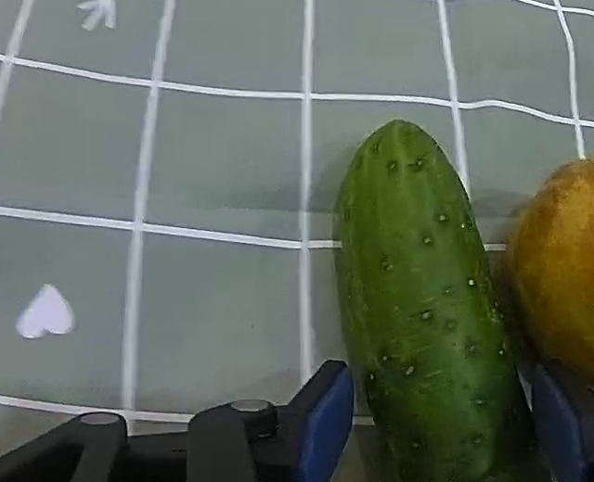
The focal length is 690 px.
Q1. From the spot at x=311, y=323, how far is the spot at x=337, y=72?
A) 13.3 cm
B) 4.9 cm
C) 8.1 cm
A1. C)

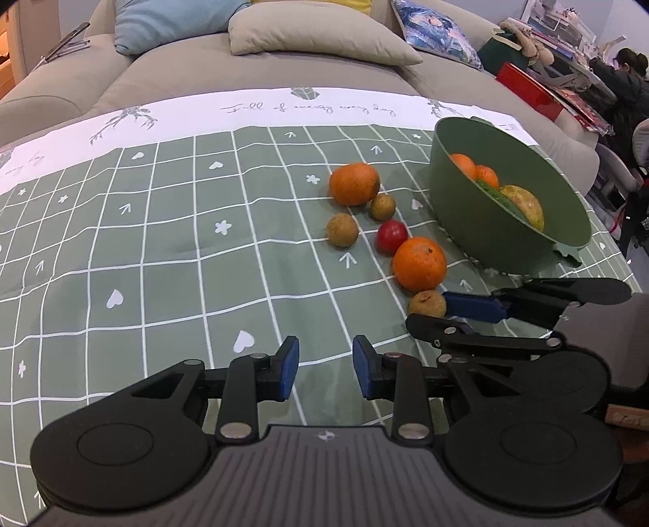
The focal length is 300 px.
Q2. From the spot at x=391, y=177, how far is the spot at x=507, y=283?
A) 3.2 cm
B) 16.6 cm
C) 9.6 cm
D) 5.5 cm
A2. B)

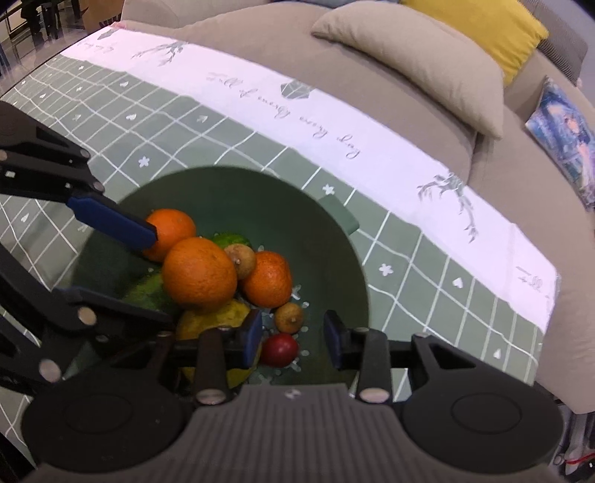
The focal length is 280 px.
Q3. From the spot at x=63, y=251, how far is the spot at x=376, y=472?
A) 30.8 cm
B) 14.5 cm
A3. A)

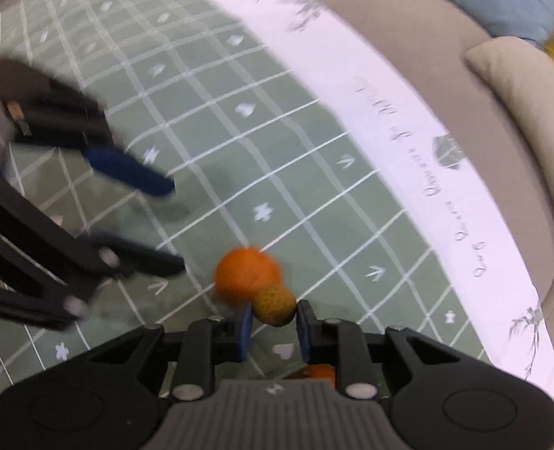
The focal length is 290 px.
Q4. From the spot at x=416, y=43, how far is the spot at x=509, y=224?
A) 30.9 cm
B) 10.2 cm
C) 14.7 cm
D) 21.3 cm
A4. A)

